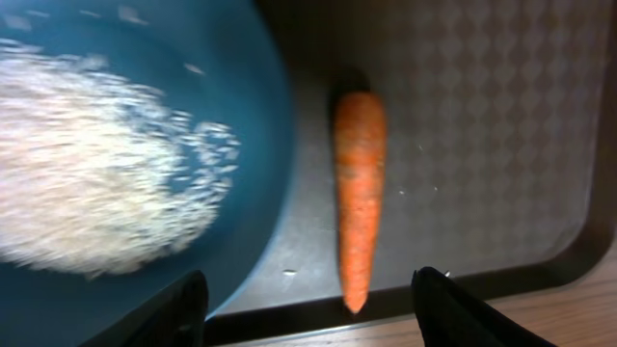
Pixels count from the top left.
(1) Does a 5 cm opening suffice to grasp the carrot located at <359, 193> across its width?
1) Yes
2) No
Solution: 1
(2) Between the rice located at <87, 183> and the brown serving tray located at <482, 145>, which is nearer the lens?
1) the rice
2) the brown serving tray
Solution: 1
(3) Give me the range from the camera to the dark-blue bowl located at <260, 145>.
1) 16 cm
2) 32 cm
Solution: 1
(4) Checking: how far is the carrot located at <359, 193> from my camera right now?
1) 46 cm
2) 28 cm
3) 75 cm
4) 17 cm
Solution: 4
